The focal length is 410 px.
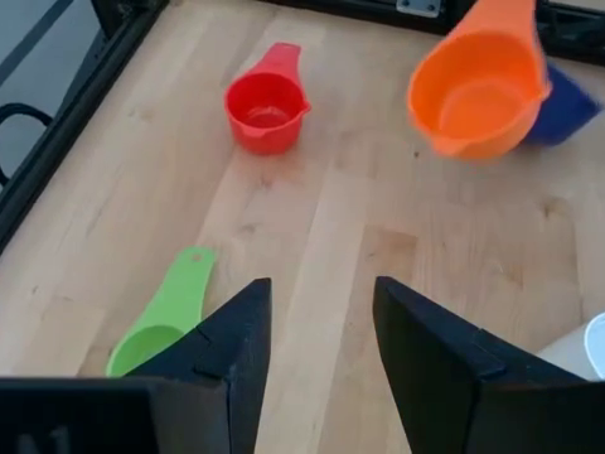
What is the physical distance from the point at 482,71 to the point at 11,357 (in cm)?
39.7

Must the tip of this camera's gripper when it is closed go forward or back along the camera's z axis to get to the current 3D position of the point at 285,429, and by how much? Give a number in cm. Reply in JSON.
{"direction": "forward", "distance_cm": 17.8}

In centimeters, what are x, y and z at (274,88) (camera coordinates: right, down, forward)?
(-2.8, -13.4, 39.7)

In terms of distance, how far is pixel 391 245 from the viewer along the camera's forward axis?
1.188 ft

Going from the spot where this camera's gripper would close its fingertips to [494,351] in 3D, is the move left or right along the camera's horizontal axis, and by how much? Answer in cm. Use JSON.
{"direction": "right", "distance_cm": 2.5}

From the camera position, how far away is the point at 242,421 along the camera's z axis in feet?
0.225

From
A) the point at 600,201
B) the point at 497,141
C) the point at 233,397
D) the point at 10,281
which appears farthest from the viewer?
the point at 600,201

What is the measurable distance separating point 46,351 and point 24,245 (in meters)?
0.099

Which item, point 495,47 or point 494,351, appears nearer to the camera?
point 494,351

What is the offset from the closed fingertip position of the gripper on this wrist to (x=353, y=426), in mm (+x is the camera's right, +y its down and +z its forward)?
(30, 123, 181)

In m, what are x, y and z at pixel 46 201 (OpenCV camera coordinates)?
(-0.236, -0.024, 0.364)

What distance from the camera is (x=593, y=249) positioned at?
0.369 meters

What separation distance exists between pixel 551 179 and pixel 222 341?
0.426 metres

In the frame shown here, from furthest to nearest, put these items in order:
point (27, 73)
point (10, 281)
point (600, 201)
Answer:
1. point (27, 73)
2. point (600, 201)
3. point (10, 281)

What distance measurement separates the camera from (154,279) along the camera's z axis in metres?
0.336

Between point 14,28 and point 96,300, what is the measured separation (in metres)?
1.961

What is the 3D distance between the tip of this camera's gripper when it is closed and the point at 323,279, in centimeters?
23.6

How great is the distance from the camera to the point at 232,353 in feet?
0.214

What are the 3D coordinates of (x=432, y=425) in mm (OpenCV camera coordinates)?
(24, 36, 74)

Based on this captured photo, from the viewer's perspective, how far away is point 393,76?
463 millimetres

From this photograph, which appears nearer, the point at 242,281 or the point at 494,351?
the point at 494,351

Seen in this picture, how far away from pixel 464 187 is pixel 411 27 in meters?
0.229

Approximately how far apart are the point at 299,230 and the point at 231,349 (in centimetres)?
29.9

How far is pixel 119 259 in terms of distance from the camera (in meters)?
0.342

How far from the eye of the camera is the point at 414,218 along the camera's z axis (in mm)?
376

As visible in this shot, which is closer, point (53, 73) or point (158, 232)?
point (158, 232)

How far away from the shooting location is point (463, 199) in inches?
15.28
